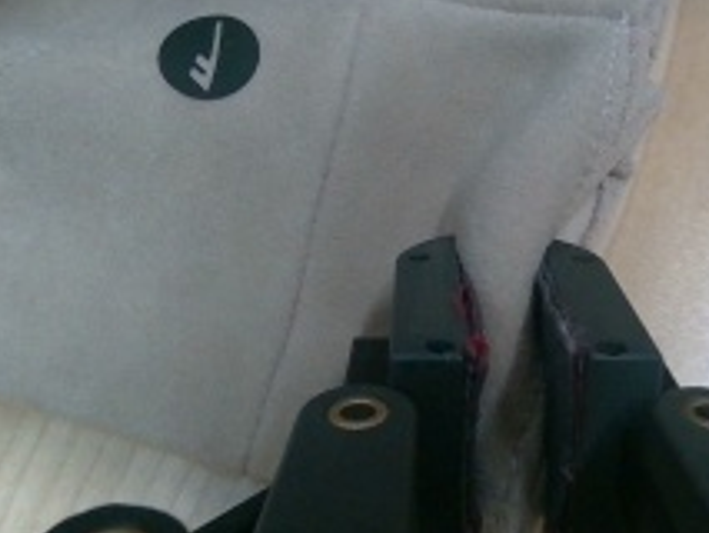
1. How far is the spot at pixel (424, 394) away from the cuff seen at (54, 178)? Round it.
9cm
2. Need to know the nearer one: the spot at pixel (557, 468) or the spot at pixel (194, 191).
The spot at pixel (557, 468)
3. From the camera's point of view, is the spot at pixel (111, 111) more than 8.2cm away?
Yes
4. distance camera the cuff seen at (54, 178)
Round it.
14cm
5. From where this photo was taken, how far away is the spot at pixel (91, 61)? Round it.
15cm
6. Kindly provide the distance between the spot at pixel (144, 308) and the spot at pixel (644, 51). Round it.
10cm
